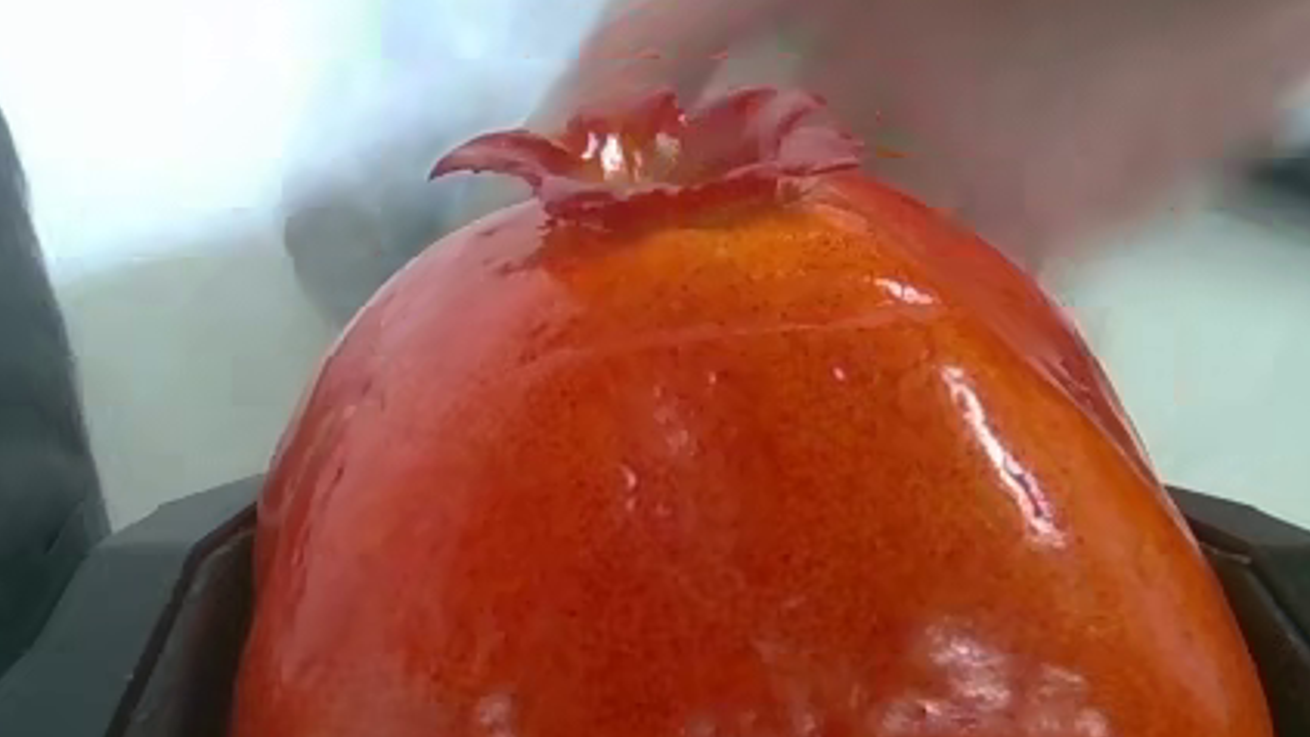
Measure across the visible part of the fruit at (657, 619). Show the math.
Physical size ≈ 5.7 cm
Edge pixels: (258, 619), (1231, 619)
Apparent size = 1231 - 258 = 973 px
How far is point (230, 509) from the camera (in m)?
0.084
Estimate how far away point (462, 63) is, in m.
0.616
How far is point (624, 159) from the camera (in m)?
0.087
